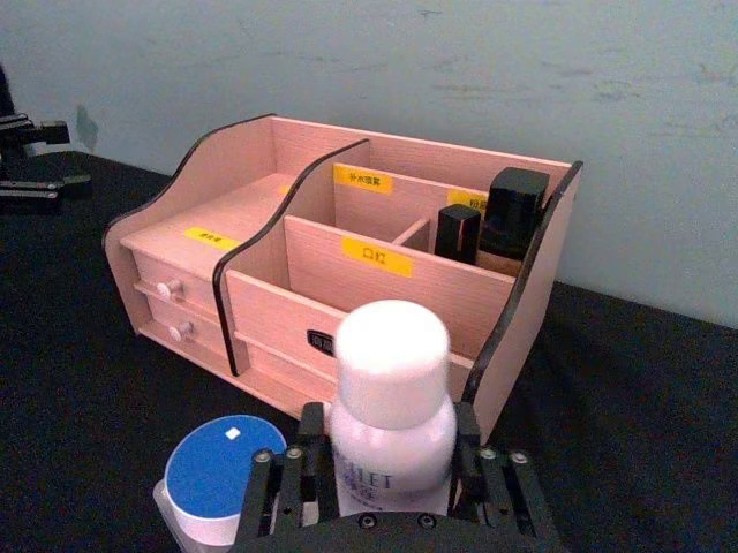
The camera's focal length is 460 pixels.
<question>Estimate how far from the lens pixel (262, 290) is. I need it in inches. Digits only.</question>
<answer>10.3</answer>
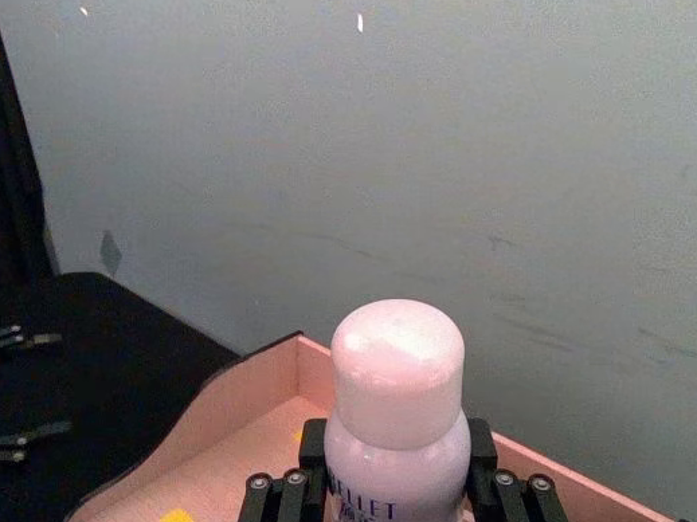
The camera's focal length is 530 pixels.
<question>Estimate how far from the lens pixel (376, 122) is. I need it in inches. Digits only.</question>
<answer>16.4</answer>
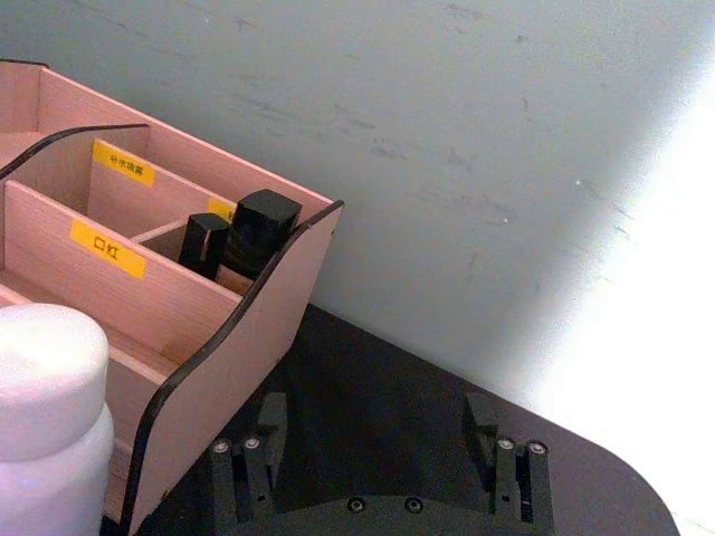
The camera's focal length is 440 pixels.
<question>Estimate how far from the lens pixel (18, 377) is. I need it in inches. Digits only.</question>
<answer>4.1</answer>
